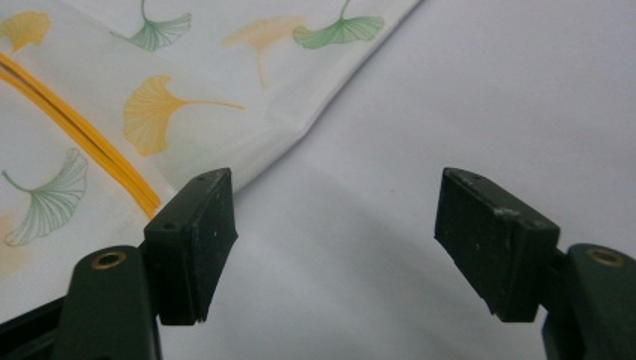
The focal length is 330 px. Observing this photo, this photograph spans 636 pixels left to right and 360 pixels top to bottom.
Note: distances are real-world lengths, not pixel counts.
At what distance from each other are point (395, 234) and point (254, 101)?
104 mm

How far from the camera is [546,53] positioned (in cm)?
16.6

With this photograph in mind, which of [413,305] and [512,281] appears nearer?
[512,281]

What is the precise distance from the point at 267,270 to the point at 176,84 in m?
0.128

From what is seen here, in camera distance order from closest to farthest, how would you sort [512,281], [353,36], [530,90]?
[512,281]
[530,90]
[353,36]

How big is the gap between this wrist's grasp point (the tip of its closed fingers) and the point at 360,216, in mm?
35

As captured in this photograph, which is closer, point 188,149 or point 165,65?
point 188,149

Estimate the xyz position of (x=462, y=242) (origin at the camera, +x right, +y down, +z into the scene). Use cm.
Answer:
(3.8, 1.7, 8.6)

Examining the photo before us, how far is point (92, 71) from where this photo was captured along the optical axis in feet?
0.697

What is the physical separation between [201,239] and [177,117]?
131 mm

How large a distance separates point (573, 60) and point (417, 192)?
108 mm

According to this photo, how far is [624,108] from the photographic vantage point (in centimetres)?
14.7

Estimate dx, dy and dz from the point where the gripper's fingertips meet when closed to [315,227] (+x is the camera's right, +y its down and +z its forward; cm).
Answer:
(-1.0, 1.5, 3.3)

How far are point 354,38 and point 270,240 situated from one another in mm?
127

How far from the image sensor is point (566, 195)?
0.134 meters

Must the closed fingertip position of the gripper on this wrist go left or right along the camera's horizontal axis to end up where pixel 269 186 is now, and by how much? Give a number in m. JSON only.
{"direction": "left", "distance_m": 0.032}

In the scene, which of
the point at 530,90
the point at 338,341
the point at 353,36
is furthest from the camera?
the point at 353,36

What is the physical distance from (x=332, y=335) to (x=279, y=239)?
0.045m

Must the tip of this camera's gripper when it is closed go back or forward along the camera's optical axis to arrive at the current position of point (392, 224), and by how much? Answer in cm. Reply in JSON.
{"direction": "forward", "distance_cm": 2.8}

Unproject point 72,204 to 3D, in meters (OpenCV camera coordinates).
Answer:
(-0.127, 0.013, 0.167)

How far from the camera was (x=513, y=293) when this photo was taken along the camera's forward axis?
69mm

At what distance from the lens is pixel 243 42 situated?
20.3 centimetres

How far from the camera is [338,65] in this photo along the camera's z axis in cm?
18.4

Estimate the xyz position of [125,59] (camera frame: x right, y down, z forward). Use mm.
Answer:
(-127, -79, 213)

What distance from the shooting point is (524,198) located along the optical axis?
137 millimetres

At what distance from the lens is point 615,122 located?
144 millimetres
